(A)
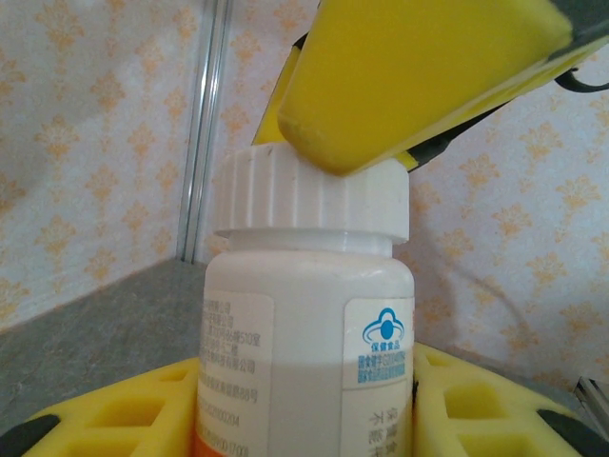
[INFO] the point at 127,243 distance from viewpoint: 60.7 centimetres
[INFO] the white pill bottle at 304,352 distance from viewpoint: 5.8 centimetres
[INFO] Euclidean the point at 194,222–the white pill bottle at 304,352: 70.4 centimetres
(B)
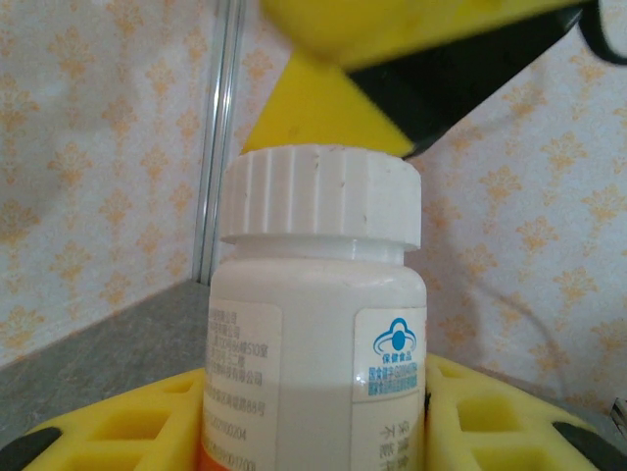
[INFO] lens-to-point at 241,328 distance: 6.7 centimetres
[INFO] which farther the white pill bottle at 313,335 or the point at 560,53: The point at 560,53
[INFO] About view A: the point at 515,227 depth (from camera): 58.7 centimetres
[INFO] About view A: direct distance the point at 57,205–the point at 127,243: 15.2 centimetres
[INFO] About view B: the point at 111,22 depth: 46.0 centimetres
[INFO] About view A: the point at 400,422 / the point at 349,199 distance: 4.0 centimetres
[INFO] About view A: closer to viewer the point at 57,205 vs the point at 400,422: The point at 400,422
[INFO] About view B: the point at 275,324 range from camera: 6.4 centimetres
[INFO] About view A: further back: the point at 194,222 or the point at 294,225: The point at 194,222
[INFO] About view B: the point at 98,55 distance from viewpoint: 45.5 centimetres
